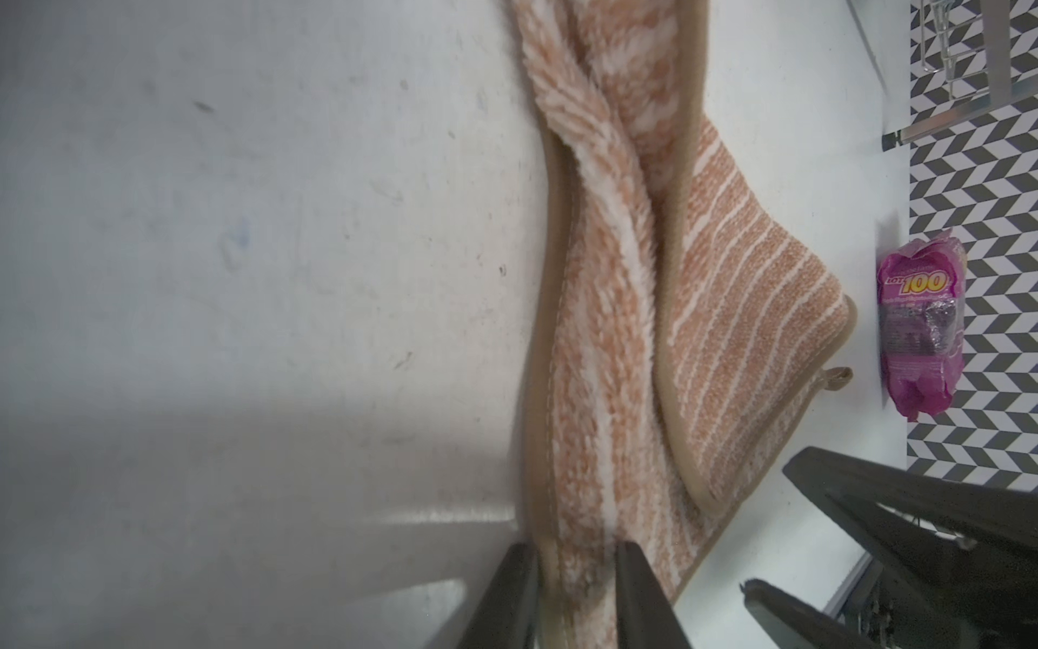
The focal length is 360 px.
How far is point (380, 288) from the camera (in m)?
0.07
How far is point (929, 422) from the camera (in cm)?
46.8
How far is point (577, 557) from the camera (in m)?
0.09
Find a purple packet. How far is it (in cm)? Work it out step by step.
Position in the image: (920, 331)
Opposite edges: (921, 239), (921, 412)
Size in pixels = 412 - 239 = 173 px
Real size ≈ 15.4 cm
Distance from the camera = focal length * real size / size in pixels = 360 * 15.4 / 173 = 32.0 cm
